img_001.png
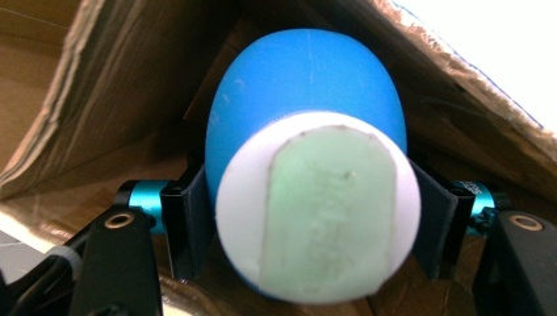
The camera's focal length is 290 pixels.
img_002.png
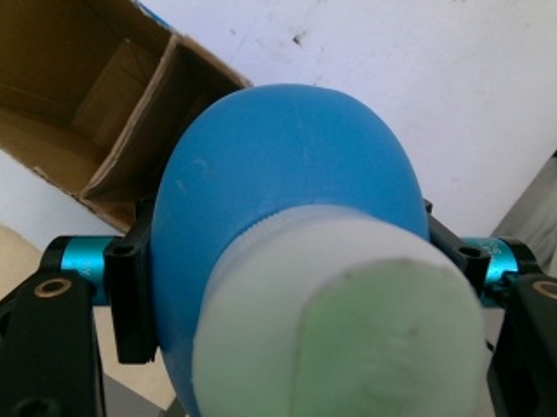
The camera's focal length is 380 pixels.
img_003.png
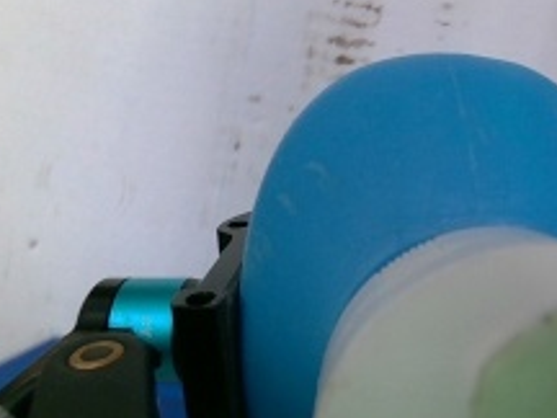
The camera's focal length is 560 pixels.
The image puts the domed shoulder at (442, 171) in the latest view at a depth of 3.0 inches.
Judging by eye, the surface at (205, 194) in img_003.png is 14.8 inches from the camera.
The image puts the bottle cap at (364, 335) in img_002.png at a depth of 2.2 inches.
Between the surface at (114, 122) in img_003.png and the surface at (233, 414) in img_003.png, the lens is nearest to the surface at (233, 414) in img_003.png.
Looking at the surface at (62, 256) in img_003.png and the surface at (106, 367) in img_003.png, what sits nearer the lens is the surface at (106, 367) in img_003.png.
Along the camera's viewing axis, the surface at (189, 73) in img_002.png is 9.5 inches out.
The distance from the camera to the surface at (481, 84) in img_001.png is 2.7 inches.
